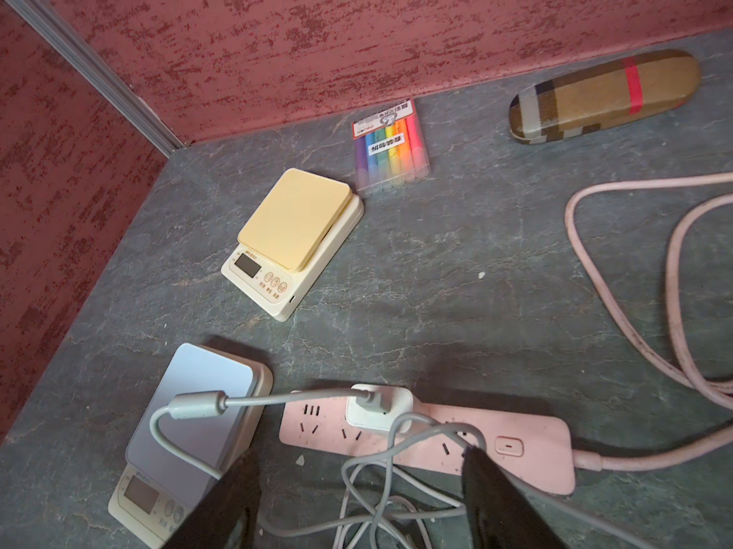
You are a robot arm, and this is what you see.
### The electronic scale at x=293, y=234 left of the gripper? Return a boolean.
True

### From the fingertips, how far forward (along the gripper axis) is the electronic scale at x=293, y=234?
Around 32.0 cm

### From the wrist camera, does the power strip show up left or right of the gripper?
Right

### gap between jaw tips and the adapter?
Around 12.4 cm

